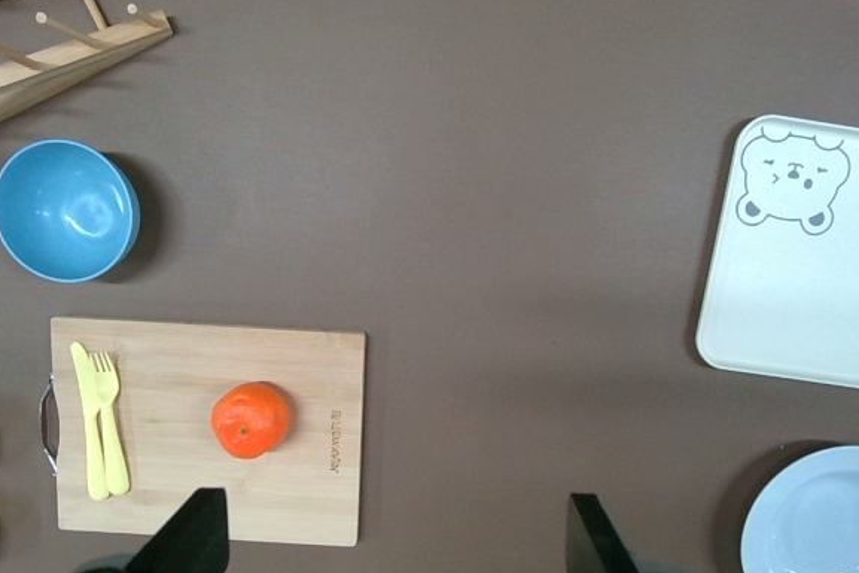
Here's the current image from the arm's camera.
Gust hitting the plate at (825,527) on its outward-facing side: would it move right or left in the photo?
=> left
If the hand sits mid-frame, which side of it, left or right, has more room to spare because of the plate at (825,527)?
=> left
